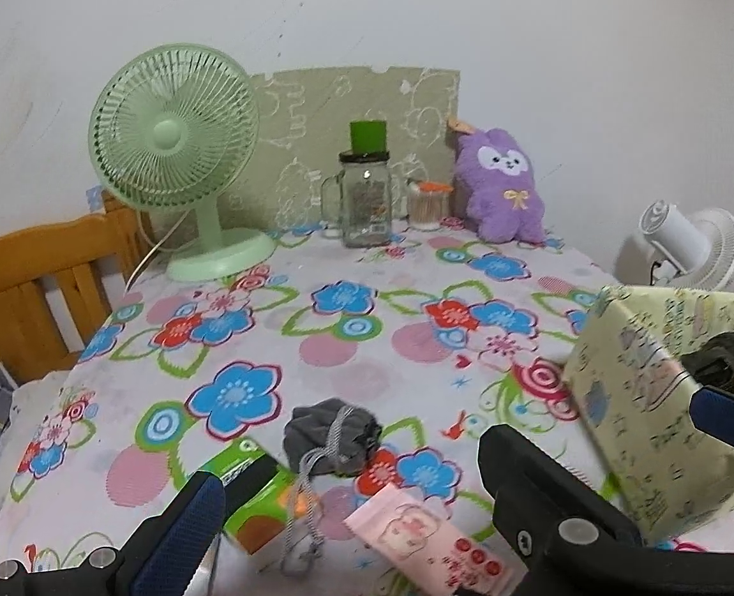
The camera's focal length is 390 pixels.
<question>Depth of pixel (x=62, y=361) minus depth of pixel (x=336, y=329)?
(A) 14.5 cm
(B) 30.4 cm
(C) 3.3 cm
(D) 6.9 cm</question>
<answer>B</answer>
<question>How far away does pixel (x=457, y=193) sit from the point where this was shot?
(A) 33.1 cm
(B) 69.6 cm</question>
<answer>B</answer>
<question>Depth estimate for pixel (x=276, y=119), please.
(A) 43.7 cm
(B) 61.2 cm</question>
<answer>B</answer>
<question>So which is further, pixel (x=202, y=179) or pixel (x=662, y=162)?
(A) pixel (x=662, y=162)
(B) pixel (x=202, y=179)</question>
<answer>A</answer>
